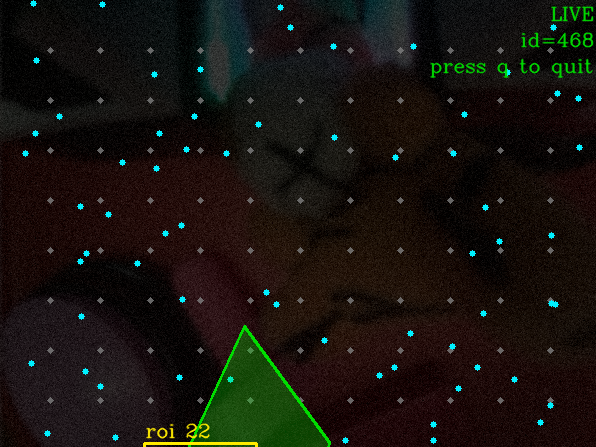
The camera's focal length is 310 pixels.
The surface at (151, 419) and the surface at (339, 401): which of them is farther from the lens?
the surface at (339, 401)

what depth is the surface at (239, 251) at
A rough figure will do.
around 12 centimetres

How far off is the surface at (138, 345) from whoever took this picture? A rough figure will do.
around 9 centimetres

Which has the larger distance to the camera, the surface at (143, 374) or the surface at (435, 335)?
the surface at (435, 335)

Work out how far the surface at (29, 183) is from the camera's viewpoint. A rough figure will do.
around 13 centimetres

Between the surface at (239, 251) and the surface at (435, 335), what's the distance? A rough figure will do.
around 8 centimetres

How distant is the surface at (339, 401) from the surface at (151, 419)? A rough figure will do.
around 7 centimetres

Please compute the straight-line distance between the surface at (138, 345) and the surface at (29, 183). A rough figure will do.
around 10 centimetres

